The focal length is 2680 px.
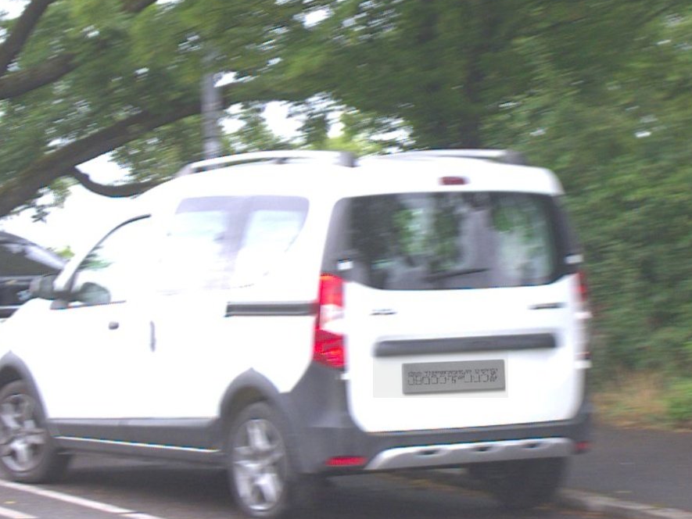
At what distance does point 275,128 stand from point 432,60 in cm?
882

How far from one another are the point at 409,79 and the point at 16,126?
1636 cm

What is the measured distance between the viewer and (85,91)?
34806 mm

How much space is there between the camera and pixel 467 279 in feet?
42.3

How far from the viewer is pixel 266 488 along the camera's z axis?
1325 cm

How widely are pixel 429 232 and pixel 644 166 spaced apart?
7449mm

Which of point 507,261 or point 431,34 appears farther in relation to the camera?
point 431,34

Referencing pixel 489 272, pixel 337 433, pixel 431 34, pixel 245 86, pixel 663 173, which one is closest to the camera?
pixel 337 433

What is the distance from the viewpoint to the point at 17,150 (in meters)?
31.8

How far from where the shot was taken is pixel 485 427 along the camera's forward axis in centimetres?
1291

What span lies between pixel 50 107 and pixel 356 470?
67.4ft

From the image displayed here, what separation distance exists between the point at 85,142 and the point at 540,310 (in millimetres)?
18158

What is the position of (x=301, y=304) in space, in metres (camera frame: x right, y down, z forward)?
(-0.21, 0.22, 12.94)

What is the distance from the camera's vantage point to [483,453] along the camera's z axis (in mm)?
12870

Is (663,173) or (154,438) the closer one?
(154,438)

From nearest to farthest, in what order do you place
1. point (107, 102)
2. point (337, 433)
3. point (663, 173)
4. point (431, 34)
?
point (337, 433) → point (663, 173) → point (431, 34) → point (107, 102)

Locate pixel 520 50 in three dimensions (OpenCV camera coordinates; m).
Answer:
(1.33, -1.59, 20.56)

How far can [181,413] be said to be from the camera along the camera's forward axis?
45.6 ft

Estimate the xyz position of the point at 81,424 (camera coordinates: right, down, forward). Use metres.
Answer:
(-1.48, 0.91, 14.93)

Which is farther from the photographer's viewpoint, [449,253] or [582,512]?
[582,512]

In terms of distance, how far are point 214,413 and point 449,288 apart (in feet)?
4.90

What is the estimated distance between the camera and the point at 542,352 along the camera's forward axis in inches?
514

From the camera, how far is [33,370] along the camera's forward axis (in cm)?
1532
